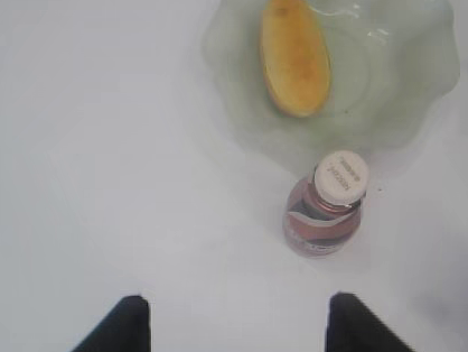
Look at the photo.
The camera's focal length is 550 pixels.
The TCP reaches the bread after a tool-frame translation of 5 cm right, 1 cm up and 38 cm forward.
